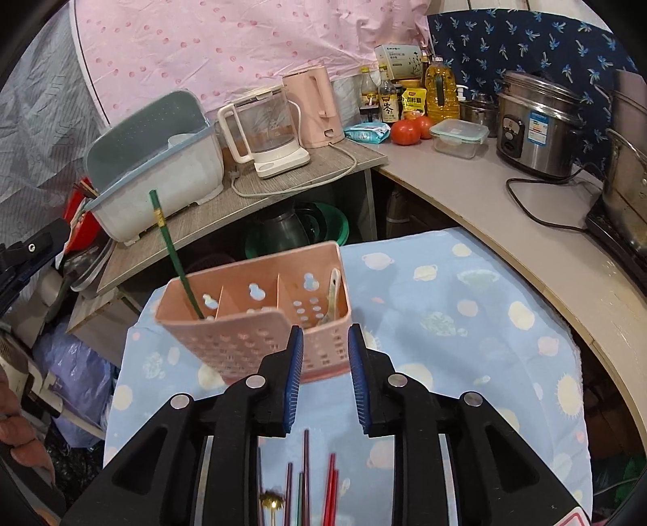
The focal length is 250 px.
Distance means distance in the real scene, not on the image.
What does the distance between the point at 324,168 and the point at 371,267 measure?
11.44 inches

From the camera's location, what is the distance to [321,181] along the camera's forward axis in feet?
1.719

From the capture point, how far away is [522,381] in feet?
0.669

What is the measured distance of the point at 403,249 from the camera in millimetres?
407

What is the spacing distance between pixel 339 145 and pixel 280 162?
0.189 m

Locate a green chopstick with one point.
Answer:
(172, 252)

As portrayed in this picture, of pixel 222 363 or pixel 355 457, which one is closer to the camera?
pixel 355 457

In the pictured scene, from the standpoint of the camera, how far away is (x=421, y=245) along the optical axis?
407 millimetres

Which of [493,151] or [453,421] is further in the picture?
[493,151]

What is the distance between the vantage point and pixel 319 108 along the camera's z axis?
0.581 meters

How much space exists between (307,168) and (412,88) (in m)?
0.526

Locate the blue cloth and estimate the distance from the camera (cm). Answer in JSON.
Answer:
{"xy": [465, 324], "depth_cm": 28.2}

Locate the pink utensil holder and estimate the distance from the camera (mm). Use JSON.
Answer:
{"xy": [259, 324], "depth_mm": 194}

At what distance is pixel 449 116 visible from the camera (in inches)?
24.13

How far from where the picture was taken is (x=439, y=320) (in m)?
0.297

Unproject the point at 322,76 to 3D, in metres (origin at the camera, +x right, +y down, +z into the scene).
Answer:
(-0.007, -0.496, 0.493)

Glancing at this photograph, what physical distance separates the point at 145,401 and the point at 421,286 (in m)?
0.463

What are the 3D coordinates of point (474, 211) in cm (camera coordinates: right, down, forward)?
(26.8, -10.9, 38.6)

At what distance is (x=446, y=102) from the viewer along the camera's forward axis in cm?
58.6
